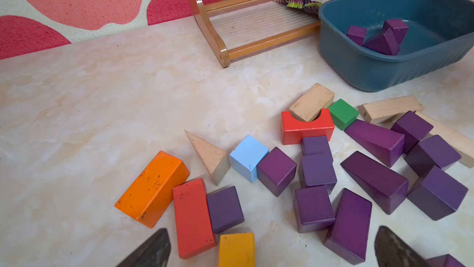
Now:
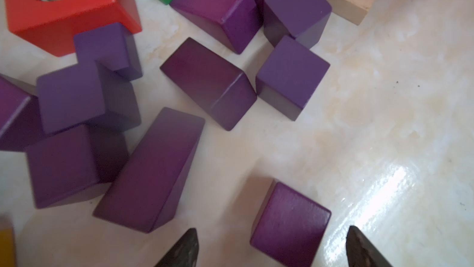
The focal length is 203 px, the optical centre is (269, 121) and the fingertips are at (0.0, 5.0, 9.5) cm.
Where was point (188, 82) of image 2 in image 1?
[368, 177]
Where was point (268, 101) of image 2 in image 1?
[415, 202]
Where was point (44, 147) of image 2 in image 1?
[305, 192]
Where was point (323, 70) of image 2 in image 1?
[464, 192]
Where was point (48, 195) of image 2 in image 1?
[306, 219]
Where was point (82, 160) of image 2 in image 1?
[326, 205]
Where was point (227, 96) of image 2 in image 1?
[398, 191]
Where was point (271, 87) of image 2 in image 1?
[432, 194]
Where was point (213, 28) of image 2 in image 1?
[377, 150]
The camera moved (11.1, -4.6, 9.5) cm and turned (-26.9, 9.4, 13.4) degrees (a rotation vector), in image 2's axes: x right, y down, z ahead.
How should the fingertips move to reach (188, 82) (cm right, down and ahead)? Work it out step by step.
In image 1: (368, 177)
Lens distortion: small
Without the rotation = (368, 177) rotated by (26.9, -9.4, -13.4) degrees = (328, 60)
Parallax in x = 328 - 188 = 140 px
Pixels from centre = 328 - 269 = 59 px
Depth = (focal length × move right - pixels from centre × move ahead) / parallax = (203 × 11.1 - 59 × 9.5) / 140 = (2253.3 - 560.5) / 140 = 1692.8 / 140 = 12.1 cm
Right of the camera = (x - centre x) × depth / focal length = (188 - 269) × 12.1 / 203 = -4.8 cm
Down from the camera = (y - centre y) × depth / focal length = (82 - 121) × 12.1 / 203 = -2.3 cm
From the fingertips = (right, down, depth) - fingertips = (-4.8, -2.3, 12.1) - (0.0, 5.0, 9.5) = (-4.8, -7.3, 2.6) cm
Between the fingers? no
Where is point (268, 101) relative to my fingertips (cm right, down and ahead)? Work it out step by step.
In image 1: (415, 202)
Lens distortion: small
Without the rotation = (415, 202) rotated by (26.9, -9.4, -13.4) degrees = (368, 73)
Parallax in x = 368 - 268 = 100 px
Pixels from centre = 368 - 269 = 99 px
Depth = (focal length × move right - pixels from centre × move ahead) / parallax = (203 × 11.1 - 99 × 9.5) / 100 = (2253.3 - 940.5) / 100 = 1312.8 / 100 = 13.1 cm
Right of the camera = (x - centre x) × depth / focal length = (268 - 269) × 13.1 / 203 = -0.1 cm
Down from the camera = (y - centre y) × depth / focal length = (101 - 121) × 13.1 / 203 = -1.3 cm
From the fingertips = (right, down, depth) - fingertips = (-0.1, -1.3, 13.1) - (0.0, 5.0, 9.5) = (-0.1, -6.3, 3.6) cm
Between the fingers? no
